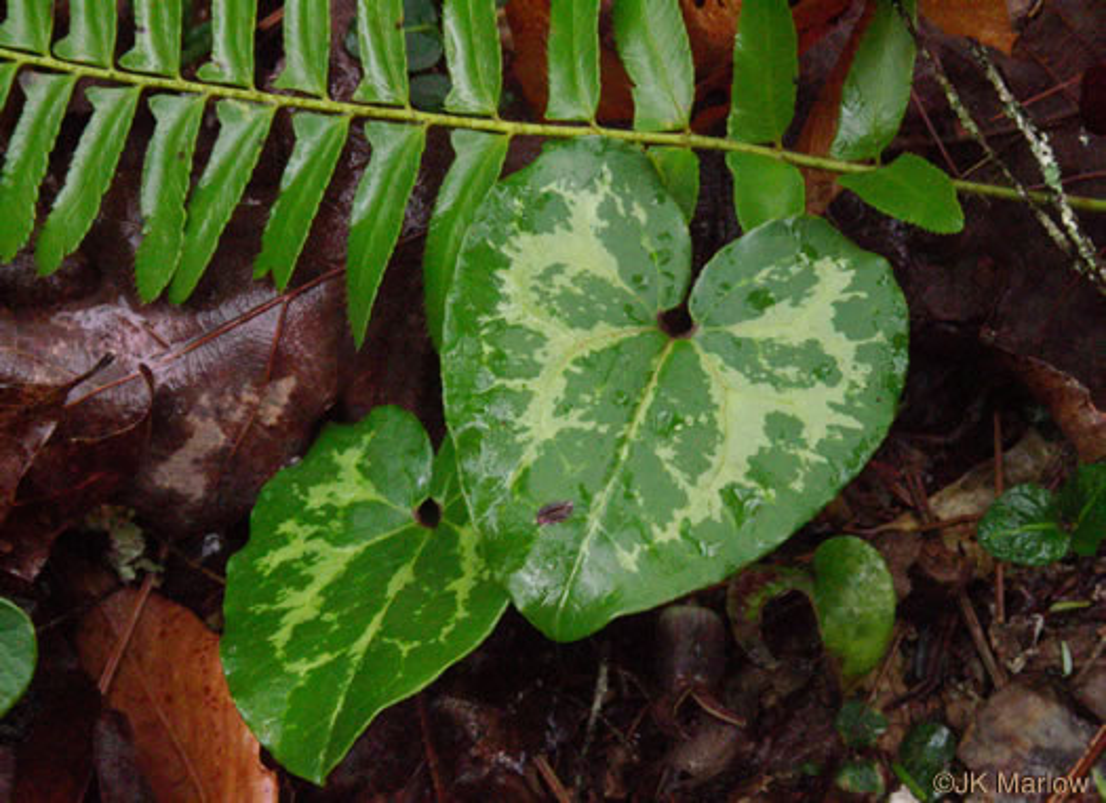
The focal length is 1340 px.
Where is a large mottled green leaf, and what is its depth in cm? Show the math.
Location: (649, 393)
Edge pixels: (460, 460), (894, 287)
Size in pixels = √((894 − 460)² + (460 − 287)²) = 467 px
Physical size ≈ 7.8 cm
Depth = focal length × physical size ÷ size in pixels = 1340 × 7.8 ÷ 467 = 22.4 cm
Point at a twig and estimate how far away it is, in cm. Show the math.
Location: (1045, 167)
Edge pixels: (970, 41), (1104, 287)
Size in pixels = √((1104 − 970)² + (287 − 41)²) = 280 px
Physical size ≈ 4.9 cm
Depth = focal length × physical size ÷ size in pixels = 1340 × 4.9 ÷ 280 = 23.5 cm
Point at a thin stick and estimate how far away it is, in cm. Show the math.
Location: (997, 494)
Edge pixels: (997, 412), (1001, 620)
Size in pixels = √((1001 − 997)² + (620 − 412)²) = 208 px
Physical size ≈ 4.1 cm
Depth = focal length × physical size ÷ size in pixels = 1340 × 4.1 ÷ 208 = 26.4 cm
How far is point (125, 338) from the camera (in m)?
0.27
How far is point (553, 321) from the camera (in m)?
0.23
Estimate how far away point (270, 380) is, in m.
0.27
